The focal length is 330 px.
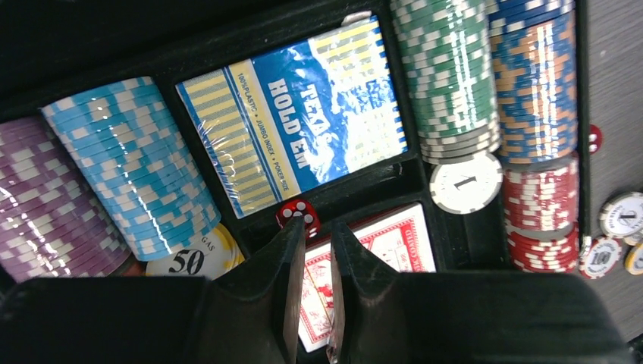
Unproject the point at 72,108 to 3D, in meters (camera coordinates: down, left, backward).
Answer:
(-0.025, 0.084, -0.109)

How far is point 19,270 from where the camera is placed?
0.401ft

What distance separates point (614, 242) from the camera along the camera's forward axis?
265 mm

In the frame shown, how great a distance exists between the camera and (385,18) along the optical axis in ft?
0.473

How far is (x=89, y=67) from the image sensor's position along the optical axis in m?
0.113

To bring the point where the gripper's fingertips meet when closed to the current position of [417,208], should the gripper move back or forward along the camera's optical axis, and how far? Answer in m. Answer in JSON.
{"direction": "forward", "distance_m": 0.031}

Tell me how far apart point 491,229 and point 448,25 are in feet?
0.430

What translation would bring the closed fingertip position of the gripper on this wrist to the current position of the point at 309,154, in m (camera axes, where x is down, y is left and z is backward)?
(-0.032, 0.002, -0.004)

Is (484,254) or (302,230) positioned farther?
(484,254)

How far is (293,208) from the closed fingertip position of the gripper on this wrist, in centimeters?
1.9

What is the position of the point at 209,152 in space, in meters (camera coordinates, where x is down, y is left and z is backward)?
(-0.013, 0.049, -0.143)

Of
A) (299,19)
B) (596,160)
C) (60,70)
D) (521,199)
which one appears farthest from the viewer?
(596,160)

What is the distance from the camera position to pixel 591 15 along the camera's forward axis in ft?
0.652

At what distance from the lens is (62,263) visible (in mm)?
125

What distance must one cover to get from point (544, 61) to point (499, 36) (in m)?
0.023

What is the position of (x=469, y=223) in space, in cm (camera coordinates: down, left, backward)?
(2.5, -9.2, -20.2)

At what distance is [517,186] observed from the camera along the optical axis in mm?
181

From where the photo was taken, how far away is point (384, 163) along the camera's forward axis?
0.168m

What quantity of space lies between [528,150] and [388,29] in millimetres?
95

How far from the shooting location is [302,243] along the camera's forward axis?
0.142 meters

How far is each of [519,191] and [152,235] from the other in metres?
0.186

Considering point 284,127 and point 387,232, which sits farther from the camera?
point 387,232

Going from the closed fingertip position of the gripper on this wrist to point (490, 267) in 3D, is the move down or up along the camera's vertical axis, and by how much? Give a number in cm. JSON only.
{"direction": "down", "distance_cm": 3.7}

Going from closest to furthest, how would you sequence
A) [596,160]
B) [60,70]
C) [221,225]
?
[60,70]
[221,225]
[596,160]

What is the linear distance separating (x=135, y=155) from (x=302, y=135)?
6.8cm

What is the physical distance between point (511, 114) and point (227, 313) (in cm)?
16.9

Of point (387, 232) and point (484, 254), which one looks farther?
point (484, 254)
